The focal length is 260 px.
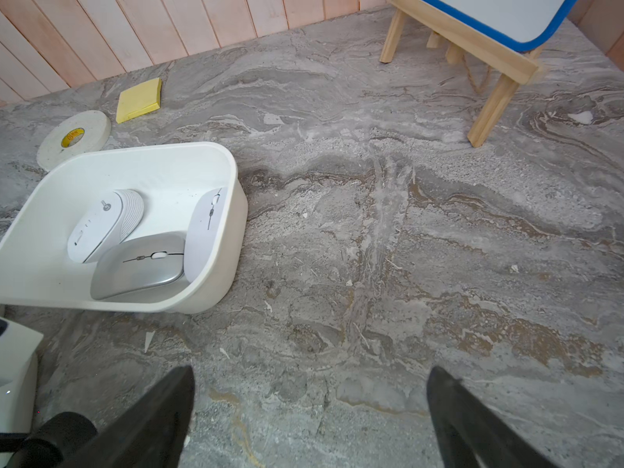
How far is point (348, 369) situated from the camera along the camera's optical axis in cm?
22.0

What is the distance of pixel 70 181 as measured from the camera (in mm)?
318

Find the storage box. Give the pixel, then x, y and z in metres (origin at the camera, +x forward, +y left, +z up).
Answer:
(225,275), at (0.241, 0.080, -0.036)

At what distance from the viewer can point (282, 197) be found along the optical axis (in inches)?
12.22

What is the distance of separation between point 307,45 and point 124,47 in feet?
1.161

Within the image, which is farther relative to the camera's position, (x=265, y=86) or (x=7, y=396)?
(x=265, y=86)

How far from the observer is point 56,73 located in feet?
1.699

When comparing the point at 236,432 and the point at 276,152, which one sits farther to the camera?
the point at 276,152

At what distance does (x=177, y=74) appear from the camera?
0.483 meters

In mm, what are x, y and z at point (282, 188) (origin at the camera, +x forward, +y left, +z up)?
(317, 37, 52)

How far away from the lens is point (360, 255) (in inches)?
10.30

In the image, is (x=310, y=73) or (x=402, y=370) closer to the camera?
(x=402, y=370)

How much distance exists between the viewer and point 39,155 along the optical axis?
1.409 ft

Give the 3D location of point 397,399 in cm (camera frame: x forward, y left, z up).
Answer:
(20.6, -6.6, -12.0)

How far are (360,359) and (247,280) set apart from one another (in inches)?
5.16

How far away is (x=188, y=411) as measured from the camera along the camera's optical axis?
3.67 inches

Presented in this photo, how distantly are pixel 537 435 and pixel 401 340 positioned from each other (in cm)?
10.0

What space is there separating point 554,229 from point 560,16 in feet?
0.519
